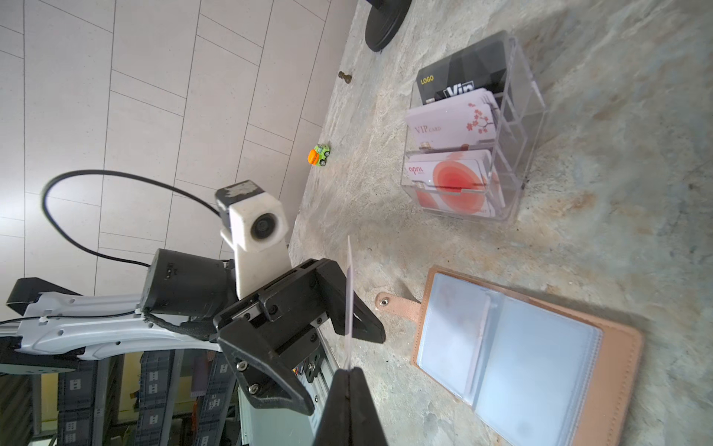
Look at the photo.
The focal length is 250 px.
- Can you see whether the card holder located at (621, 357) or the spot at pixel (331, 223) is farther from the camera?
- the spot at pixel (331, 223)
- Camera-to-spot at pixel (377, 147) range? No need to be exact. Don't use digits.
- forty-two centimetres
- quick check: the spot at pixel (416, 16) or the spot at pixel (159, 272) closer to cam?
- the spot at pixel (159, 272)
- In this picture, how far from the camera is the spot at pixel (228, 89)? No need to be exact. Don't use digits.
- sixty centimetres
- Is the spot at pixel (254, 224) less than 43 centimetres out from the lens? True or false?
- true
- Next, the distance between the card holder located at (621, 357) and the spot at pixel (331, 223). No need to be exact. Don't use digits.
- forty-three centimetres
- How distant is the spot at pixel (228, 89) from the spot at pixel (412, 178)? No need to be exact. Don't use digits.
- fifty-five centimetres
